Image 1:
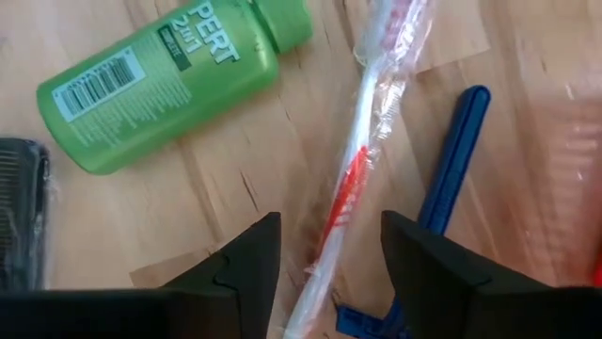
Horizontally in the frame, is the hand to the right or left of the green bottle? Right
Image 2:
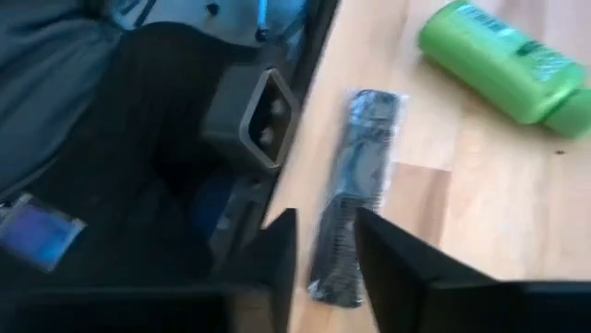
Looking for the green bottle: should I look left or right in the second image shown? Right
